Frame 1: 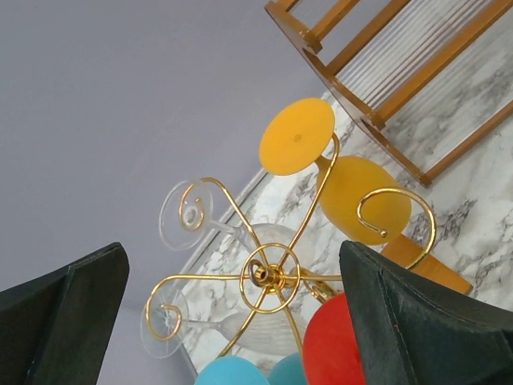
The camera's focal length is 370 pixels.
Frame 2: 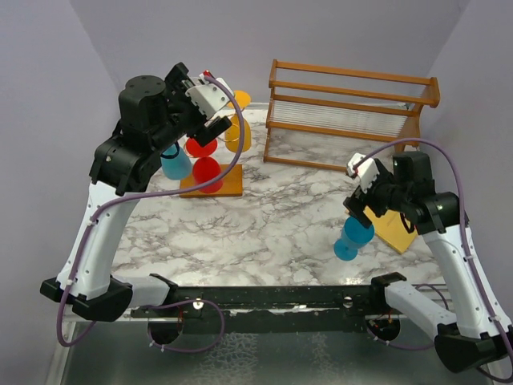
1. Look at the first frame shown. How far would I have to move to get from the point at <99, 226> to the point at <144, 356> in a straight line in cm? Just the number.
27.4
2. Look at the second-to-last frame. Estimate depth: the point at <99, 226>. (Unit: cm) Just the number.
65.1
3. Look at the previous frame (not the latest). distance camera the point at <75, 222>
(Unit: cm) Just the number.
62.2
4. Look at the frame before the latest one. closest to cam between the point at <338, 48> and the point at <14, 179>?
point at <14, 179>
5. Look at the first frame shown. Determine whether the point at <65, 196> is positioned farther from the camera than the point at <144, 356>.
no
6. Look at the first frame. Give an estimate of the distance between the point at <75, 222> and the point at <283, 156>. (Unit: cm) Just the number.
46.4
